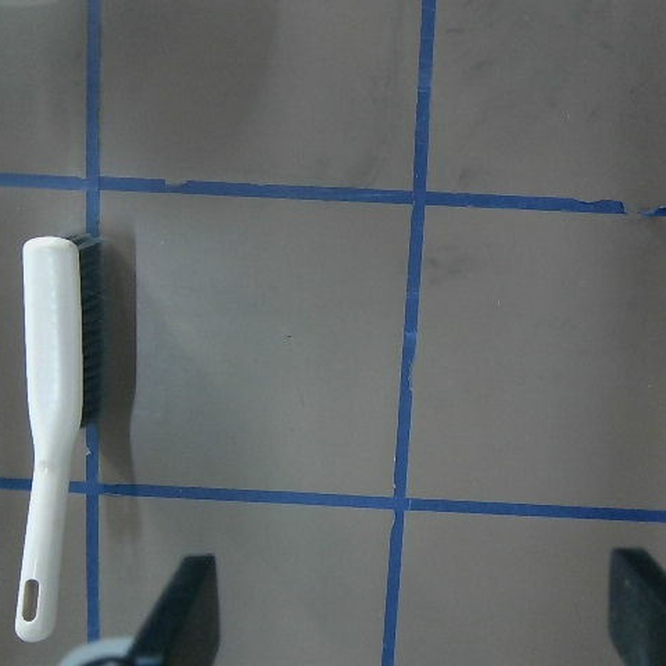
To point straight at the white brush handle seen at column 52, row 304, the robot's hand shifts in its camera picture up.
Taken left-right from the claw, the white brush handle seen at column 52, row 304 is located twenty-two centimetres left.
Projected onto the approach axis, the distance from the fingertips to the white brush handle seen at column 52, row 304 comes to twenty-eight centimetres.
